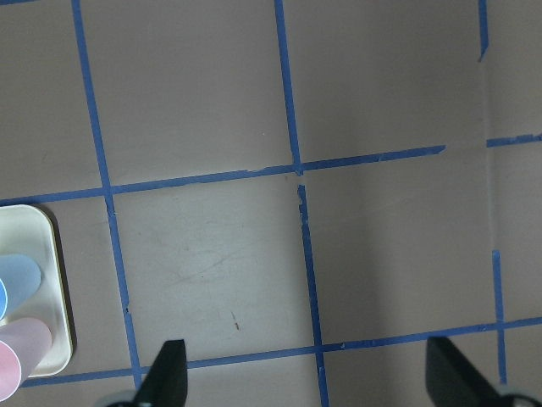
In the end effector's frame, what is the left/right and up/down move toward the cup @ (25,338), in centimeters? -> The gripper should go 30.7 cm left and 13.4 cm down.
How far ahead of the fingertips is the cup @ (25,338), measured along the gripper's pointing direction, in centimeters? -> Looks like 28.7 cm.
